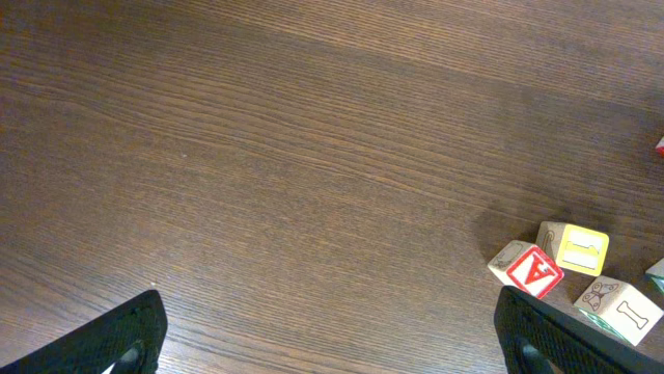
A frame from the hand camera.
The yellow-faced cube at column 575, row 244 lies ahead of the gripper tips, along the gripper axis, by 11.9 centimetres.
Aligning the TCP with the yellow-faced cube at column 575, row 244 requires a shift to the right.
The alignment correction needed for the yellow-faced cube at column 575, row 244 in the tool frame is 16.7 centimetres right and 6.4 centimetres down.
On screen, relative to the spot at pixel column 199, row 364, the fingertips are higher.
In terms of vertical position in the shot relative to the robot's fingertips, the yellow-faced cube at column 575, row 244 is further up.
